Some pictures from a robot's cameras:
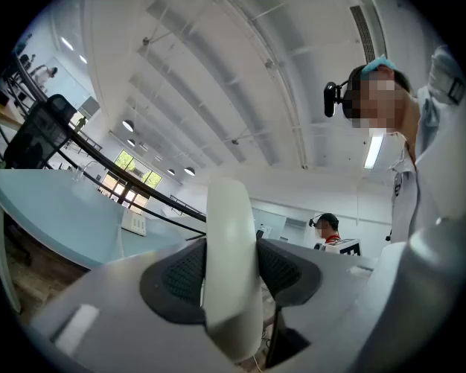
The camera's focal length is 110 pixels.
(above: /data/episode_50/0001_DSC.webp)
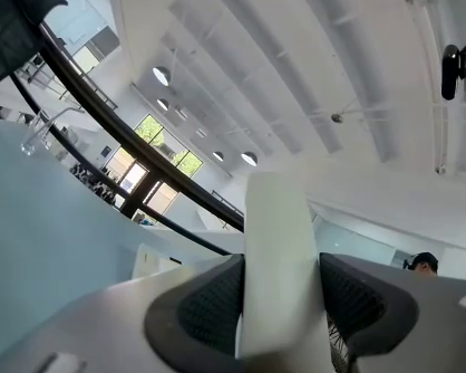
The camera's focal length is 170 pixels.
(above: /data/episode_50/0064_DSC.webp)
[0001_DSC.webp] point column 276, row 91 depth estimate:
6.2ft
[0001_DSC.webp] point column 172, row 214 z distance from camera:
22.5ft
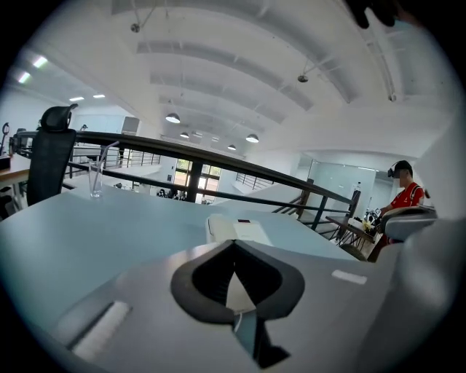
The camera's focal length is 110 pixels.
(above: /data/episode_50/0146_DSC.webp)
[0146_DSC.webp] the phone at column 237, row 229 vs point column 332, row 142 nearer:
The phone at column 237, row 229
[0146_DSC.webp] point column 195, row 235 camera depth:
1.0ft
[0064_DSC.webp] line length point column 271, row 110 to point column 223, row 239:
12.5ft
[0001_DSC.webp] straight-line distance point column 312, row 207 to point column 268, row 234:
9.1ft
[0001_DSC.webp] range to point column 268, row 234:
15.9ft
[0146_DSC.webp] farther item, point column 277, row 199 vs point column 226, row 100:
Point column 226, row 100
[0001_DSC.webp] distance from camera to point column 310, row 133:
7.1ft
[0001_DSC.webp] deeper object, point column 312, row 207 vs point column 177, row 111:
Point column 177, row 111
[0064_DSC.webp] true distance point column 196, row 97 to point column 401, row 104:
21.8ft
